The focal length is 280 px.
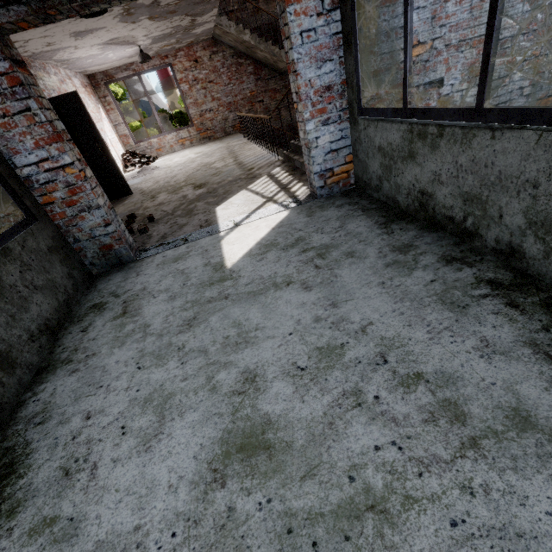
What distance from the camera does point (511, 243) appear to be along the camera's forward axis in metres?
1.75

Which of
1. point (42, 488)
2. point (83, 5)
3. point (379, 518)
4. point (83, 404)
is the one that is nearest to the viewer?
point (379, 518)

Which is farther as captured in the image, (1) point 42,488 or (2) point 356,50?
(2) point 356,50

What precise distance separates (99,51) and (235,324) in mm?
9847

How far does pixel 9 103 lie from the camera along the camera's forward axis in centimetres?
241

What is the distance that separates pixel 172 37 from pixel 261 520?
11.6m

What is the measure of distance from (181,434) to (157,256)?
238 cm

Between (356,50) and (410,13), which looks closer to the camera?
(410,13)

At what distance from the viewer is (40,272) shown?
8.25ft

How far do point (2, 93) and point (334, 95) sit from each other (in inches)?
121

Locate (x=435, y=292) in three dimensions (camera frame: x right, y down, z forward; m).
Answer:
(1.03, 0.11, 1.77)

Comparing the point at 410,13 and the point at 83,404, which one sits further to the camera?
the point at 410,13

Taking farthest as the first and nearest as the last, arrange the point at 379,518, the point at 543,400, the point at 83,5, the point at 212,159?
the point at 212,159, the point at 83,5, the point at 543,400, the point at 379,518

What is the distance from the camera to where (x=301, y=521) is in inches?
40.3

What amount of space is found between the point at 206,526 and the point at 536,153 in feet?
7.66

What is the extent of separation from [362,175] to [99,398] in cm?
330

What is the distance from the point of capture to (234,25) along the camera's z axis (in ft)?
27.8

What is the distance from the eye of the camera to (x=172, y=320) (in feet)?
7.29

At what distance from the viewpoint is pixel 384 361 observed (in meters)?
1.47

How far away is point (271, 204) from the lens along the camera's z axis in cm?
377

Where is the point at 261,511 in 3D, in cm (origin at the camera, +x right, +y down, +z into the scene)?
(-6, 92, 108)

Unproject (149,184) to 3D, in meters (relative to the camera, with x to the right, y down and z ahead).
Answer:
(-3.33, -2.42, 7.27)

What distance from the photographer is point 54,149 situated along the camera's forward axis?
2643mm
